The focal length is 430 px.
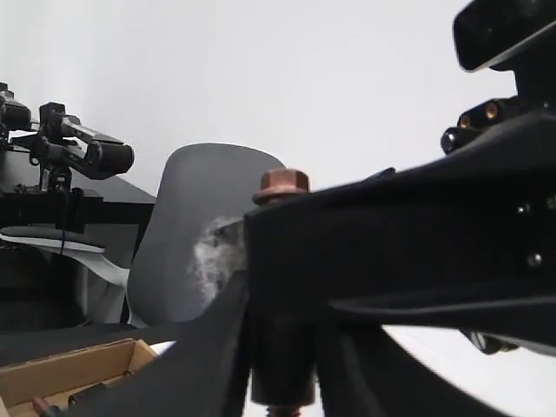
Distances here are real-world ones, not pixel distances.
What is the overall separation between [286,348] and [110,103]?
1.736m

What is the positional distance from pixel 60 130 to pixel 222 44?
0.487m

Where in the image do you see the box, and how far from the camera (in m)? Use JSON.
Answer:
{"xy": [78, 370], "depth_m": 0.459}

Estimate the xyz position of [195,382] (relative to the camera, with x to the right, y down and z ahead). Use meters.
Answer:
(-0.013, 0.030, 0.067)

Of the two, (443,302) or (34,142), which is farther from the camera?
(34,142)

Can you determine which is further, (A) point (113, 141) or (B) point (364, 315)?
(A) point (113, 141)

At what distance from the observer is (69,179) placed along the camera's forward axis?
3.900 ft

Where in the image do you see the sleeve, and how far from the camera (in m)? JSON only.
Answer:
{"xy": [281, 372], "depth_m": 0.105}

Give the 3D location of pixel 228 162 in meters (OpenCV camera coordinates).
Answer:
(-0.128, -0.071, 1.084)

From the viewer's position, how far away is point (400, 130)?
0.778m

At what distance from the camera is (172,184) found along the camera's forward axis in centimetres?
117.4

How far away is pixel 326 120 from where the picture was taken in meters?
0.900

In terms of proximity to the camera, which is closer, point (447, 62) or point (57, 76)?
point (447, 62)

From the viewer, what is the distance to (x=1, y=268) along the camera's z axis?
2.114 m

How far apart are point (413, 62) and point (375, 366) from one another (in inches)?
29.85

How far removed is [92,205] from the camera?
122.7 centimetres

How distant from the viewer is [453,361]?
68.5cm

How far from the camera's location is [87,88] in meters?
1.822

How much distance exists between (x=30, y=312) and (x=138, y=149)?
34.25 inches
